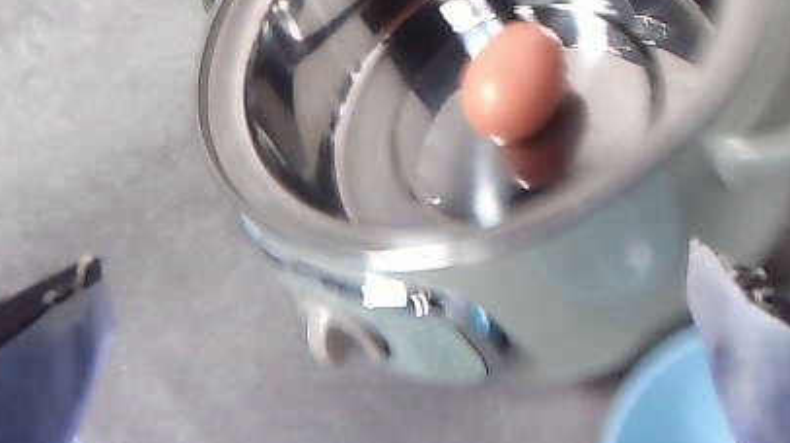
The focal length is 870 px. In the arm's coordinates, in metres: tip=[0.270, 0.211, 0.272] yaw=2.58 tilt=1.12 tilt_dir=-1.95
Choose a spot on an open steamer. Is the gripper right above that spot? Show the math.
Open steamer: at (549, 272)
Where the gripper would land: below the image
Offset right in the image ≈ -0.002 m
Offset up in the image ≈ 0.079 m
Image right, in the arm's axes = (cos(yaw), sin(yaw)) = (cos(2.58), sin(2.58)) = (-0.846, 0.533)
Image up, in the arm's axes = (-sin(yaw), cos(yaw)) = (-0.533, -0.846)
Move = offset right × image right + offset up × image up = -0.002 × (-0.846, 0.533) + 0.079 × (-0.533, -0.846) = (-0.040, -0.068) m
New position = tip + move = (0.270, 0.211) + (-0.040, -0.068) = (0.230, 0.143) m
Length of the move = √((-0.040)² + (-0.068)²) = 0.079 m
Lined up (within 0.02 m)? 0.079 ≥ 0.02, so no
